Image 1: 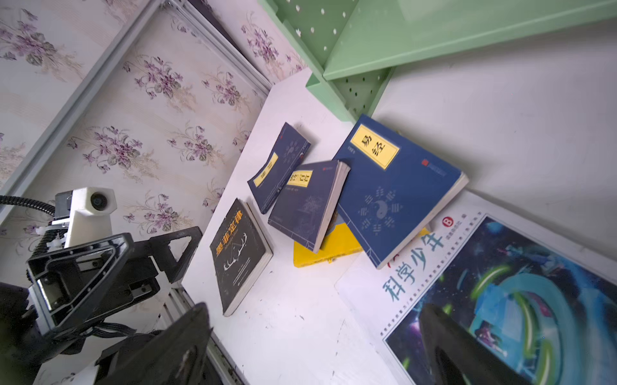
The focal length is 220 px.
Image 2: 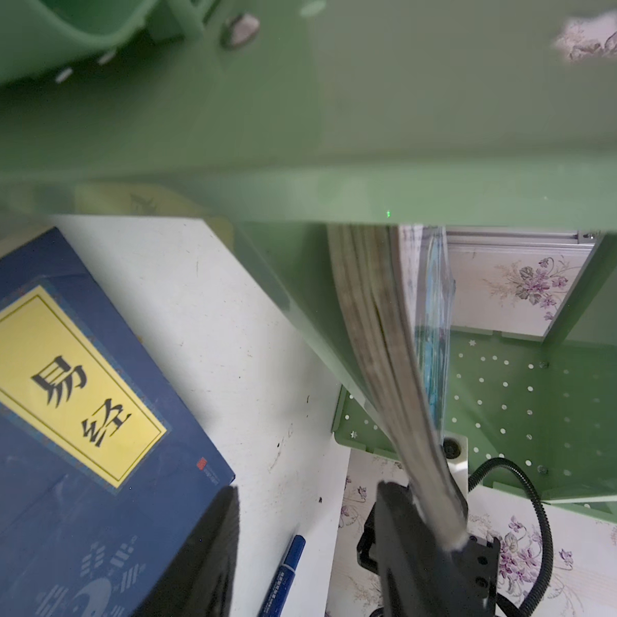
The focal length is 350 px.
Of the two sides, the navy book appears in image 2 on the left.
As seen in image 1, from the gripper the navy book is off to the right.
